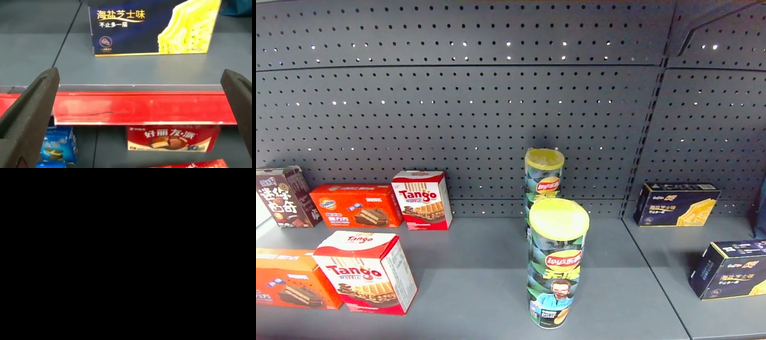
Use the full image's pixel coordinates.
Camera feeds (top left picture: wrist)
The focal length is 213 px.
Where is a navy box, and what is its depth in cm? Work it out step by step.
Position in the image: (157, 13)
Edges: (89, 13), (218, 9)
Apparent size = √((218 - 89)² + (13 - 9)²) = 129 px
True size ≈ 17.1 cm
Depth = focal length × true size / apparent size = 213 × 17.1 / 129 = 28.2 cm
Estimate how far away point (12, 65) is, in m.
0.285
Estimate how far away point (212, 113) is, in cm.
26.1
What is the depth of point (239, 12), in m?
0.409
